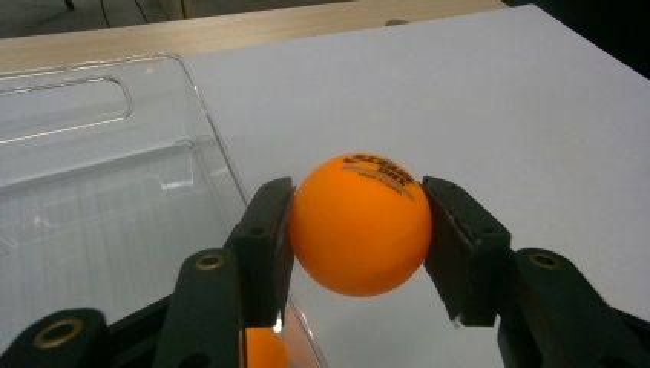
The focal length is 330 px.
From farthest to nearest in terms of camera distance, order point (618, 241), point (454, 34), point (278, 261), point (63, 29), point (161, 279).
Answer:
point (63, 29) → point (454, 34) → point (618, 241) → point (161, 279) → point (278, 261)

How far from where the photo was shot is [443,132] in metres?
0.317

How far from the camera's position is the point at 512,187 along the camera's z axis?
0.289m

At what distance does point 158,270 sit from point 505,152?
0.306 m

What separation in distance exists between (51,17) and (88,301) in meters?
1.717

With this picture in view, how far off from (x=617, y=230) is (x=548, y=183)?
6.3 cm

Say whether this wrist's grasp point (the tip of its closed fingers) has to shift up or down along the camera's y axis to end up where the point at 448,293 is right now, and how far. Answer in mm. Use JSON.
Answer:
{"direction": "down", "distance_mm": 19}

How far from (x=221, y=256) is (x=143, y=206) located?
18.4cm

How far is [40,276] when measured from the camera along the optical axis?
18.9cm

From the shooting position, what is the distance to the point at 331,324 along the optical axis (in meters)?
0.198

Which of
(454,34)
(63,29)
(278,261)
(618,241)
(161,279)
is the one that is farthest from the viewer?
(63,29)

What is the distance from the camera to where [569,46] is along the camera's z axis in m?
0.465

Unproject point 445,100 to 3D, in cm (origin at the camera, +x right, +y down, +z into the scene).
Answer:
(12.5, -8.7, 34.6)

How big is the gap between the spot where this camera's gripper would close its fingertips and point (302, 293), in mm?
112

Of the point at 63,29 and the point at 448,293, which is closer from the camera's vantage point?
the point at 448,293

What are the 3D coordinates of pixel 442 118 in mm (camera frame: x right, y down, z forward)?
(116, -65, 329)

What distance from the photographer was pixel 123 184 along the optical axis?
9.08 inches

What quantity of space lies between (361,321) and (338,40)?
0.995 feet

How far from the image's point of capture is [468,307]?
73 mm

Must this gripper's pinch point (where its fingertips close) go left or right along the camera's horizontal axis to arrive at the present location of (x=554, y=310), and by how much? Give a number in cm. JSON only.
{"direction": "right", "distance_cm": 2.7}

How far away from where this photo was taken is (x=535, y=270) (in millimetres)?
63

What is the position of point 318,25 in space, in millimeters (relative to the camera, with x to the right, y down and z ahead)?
(-9, -207, 433)

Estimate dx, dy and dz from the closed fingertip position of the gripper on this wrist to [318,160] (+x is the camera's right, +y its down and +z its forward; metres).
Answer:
(-0.015, -0.027, 0.158)

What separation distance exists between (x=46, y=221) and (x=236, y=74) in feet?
0.627

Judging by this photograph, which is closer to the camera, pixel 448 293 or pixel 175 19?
pixel 448 293

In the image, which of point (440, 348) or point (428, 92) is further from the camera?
point (428, 92)

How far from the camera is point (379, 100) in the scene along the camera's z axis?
0.329 metres
